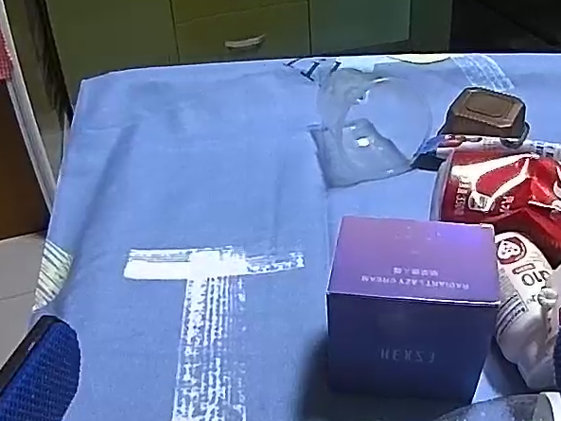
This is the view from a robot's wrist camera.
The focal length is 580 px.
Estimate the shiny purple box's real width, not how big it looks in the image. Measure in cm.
Approximately 7.6 centimetres.
